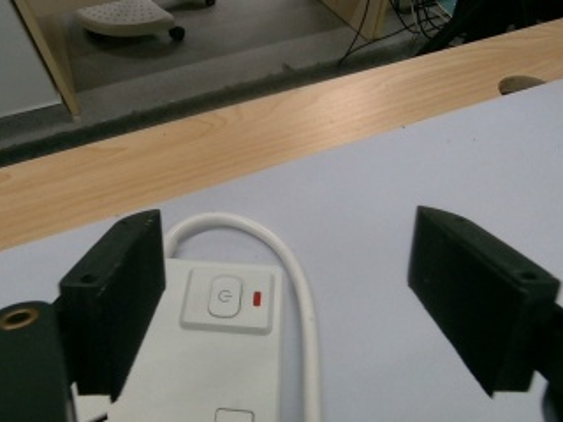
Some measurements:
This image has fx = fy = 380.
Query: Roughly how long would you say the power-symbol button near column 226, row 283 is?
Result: Approximately 18 mm.
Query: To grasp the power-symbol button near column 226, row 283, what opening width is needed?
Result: Approximately 12 mm.
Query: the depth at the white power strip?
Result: Approximately 148 mm.
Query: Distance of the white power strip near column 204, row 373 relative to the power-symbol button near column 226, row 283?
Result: Approximately 38 mm.
